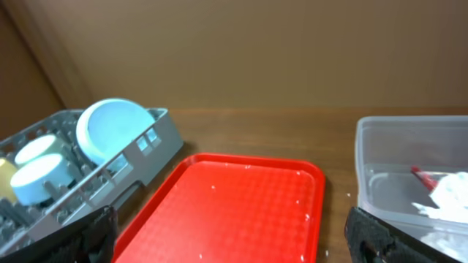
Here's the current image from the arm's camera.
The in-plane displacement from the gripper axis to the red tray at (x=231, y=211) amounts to 2 millimeters to the left and 216 millimeters down.
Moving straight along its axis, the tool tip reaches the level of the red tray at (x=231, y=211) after 233 millimeters.
